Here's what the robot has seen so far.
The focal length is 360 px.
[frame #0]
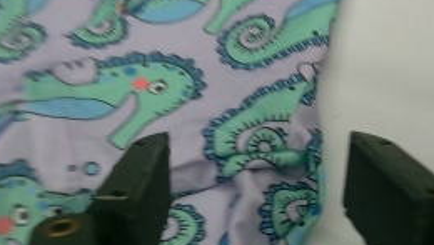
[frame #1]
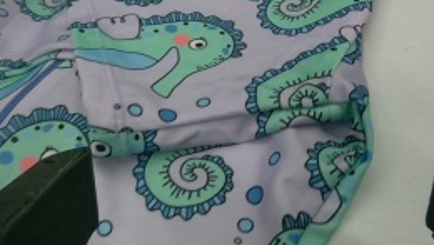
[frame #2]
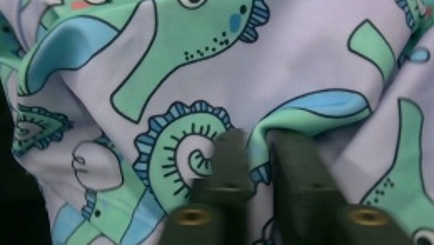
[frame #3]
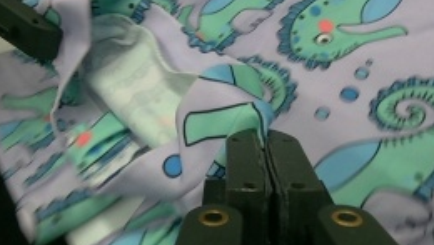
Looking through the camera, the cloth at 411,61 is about 168 mm away.
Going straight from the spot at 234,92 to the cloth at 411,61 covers 97 mm.
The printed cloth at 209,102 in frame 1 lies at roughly 161 mm from the camera.
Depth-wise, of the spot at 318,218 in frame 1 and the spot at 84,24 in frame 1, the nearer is the spot at 318,218 in frame 1.
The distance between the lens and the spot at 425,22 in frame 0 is 190 mm.
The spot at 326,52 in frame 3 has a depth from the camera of 182 mm.
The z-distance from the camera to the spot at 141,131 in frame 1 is 151 mm.
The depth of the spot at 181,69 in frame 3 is 163 mm.
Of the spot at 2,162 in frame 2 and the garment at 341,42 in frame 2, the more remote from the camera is the spot at 2,162 in frame 2.
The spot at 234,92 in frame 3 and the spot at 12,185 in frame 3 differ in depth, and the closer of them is the spot at 234,92 in frame 3.
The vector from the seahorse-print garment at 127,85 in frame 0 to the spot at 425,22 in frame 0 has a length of 161 mm.
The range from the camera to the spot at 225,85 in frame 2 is 105 mm.
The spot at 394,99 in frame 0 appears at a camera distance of 166 mm.
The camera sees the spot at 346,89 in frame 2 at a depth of 95 mm.
